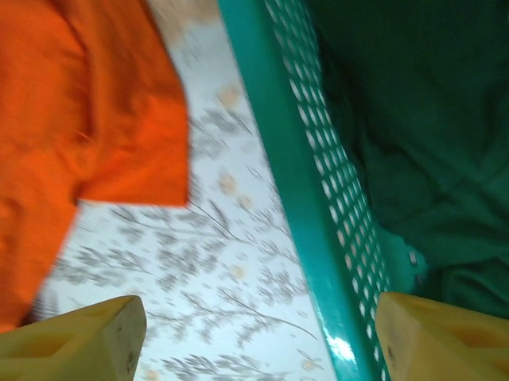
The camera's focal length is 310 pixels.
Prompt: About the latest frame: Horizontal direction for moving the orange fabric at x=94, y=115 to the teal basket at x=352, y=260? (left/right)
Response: right

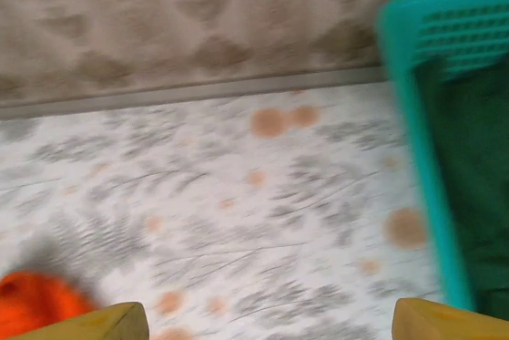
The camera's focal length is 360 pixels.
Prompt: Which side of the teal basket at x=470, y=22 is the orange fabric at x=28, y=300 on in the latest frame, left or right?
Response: left

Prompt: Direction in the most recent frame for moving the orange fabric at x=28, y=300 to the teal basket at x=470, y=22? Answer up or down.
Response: up

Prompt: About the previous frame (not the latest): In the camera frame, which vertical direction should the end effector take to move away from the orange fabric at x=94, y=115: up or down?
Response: down

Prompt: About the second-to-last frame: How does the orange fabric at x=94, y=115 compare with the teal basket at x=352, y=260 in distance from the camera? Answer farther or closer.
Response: farther

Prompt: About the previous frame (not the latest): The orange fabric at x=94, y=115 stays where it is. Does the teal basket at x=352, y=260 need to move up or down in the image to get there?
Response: up

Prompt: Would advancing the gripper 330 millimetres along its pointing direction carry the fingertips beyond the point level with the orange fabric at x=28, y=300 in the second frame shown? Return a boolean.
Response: true

